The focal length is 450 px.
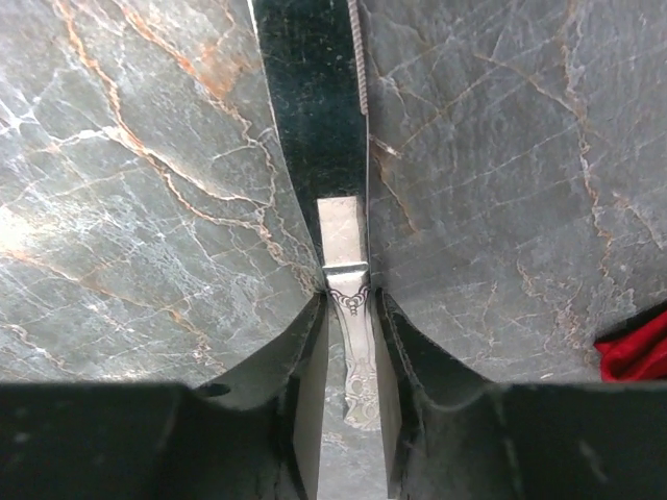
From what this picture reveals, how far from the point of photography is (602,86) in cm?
9.9

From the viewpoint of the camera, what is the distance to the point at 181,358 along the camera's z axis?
0.564 feet

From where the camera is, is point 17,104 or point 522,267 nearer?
point 17,104

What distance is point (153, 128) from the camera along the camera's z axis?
10.4 cm

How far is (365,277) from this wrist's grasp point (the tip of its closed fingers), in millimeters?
13

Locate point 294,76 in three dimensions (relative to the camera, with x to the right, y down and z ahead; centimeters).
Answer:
(-0.8, -3.6, 9.4)

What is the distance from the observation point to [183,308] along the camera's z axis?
0.492 feet

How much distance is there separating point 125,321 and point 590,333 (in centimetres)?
17.2

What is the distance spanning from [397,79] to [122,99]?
2.33 inches

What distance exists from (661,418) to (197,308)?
13.7cm

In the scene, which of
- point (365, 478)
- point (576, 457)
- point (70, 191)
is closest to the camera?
point (576, 457)

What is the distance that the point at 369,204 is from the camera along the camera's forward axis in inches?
4.79

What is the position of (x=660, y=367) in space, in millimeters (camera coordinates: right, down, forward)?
(125, 45, 164)

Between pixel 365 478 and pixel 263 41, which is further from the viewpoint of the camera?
pixel 365 478

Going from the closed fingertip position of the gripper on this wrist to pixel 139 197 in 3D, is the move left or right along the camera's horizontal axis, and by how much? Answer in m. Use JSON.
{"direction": "left", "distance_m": 0.056}

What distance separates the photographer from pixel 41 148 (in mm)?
106

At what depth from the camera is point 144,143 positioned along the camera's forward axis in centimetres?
10.6

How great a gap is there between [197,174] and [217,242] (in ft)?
0.077

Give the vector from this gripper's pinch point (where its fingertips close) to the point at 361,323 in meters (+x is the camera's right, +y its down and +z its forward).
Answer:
(0.004, 0.008, 0.008)

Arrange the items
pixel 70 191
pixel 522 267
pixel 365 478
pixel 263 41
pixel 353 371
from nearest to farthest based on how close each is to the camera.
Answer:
pixel 263 41, pixel 70 191, pixel 522 267, pixel 353 371, pixel 365 478

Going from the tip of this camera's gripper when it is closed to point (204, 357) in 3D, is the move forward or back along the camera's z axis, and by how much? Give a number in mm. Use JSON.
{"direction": "forward", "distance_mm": 22}

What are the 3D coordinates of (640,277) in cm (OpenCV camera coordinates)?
(10.6, 1.0, 14.9)

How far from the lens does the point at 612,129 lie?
0.107 m

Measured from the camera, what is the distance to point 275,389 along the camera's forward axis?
73 millimetres

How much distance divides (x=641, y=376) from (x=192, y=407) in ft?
0.606

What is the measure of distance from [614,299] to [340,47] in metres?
0.134
